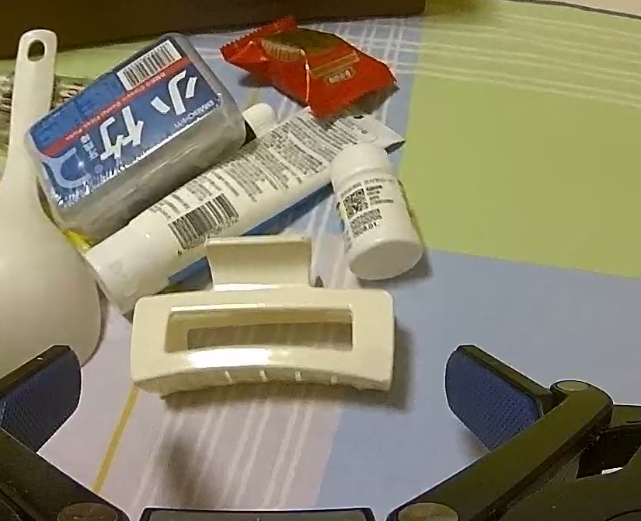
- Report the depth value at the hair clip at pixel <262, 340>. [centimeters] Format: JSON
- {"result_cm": 19.0}
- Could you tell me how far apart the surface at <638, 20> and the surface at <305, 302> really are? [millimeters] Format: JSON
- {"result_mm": 260}
